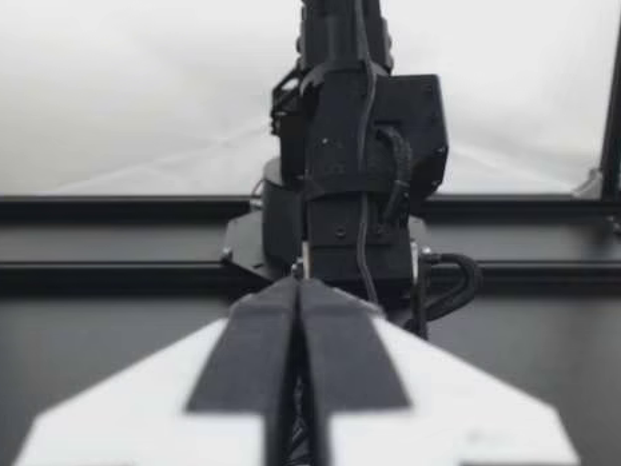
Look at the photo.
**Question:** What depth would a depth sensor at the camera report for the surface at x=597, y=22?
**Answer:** ~87.8 cm

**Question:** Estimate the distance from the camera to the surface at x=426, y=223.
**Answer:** ~90.5 cm

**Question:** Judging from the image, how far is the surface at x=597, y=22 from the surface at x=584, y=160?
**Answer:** ~15.0 cm

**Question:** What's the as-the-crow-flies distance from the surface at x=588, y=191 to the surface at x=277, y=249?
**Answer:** ~37.1 cm

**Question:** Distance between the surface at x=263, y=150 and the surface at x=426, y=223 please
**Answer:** ~23.0 cm

